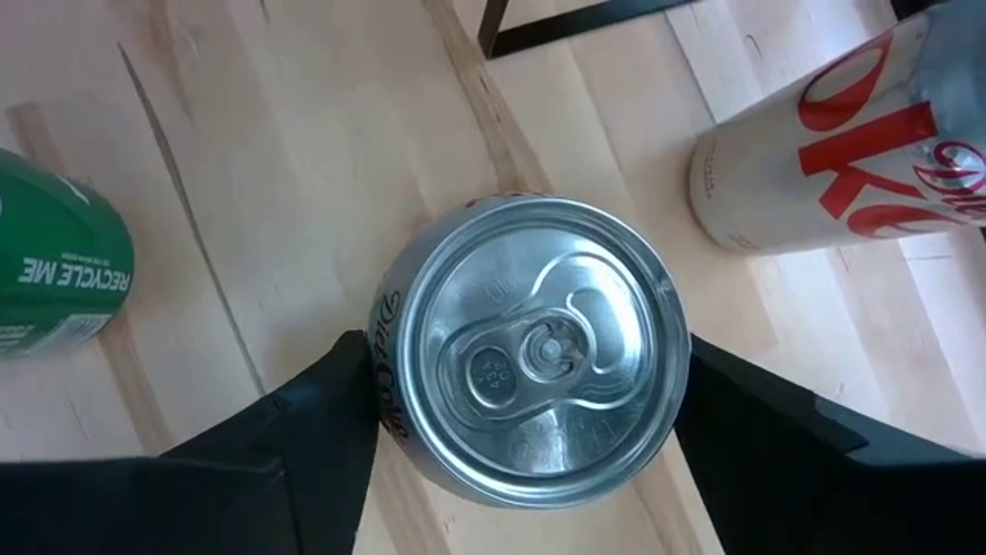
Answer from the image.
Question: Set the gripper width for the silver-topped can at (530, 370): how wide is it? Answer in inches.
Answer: ~2.3 inches

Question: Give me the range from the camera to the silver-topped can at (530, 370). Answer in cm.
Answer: ~8.9 centimetres

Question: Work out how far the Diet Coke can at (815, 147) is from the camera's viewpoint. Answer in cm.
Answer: ~15.7 centimetres

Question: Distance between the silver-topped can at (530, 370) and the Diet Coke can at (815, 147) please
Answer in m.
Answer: ~0.130 metres

